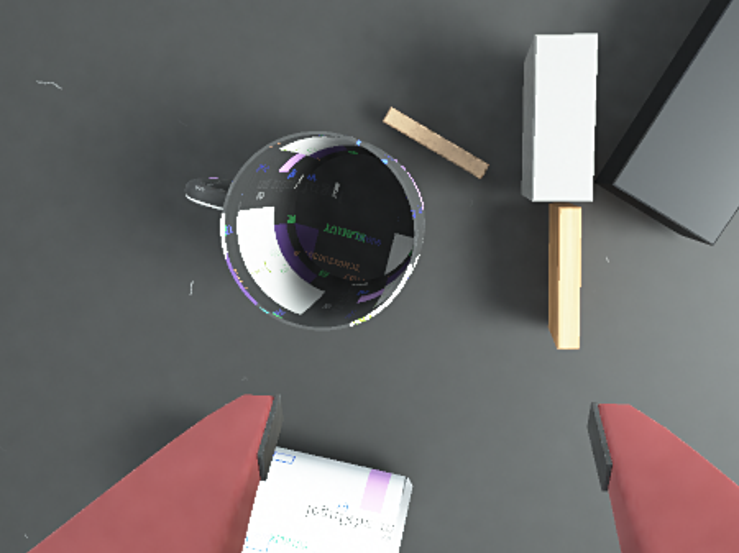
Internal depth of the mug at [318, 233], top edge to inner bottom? approximately 100 mm
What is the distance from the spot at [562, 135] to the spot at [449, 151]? approximately 86 mm
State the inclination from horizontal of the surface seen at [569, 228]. approximately 1 deg
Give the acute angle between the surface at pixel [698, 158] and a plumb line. approximately 90 deg
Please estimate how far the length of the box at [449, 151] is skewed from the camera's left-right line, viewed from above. approximately 30 deg
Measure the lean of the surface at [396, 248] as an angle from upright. approximately 89 deg
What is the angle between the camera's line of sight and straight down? approximately 12 deg
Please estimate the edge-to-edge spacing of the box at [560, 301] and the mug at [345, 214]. approximately 65 mm
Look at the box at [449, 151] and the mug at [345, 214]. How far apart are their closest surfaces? approximately 15 mm
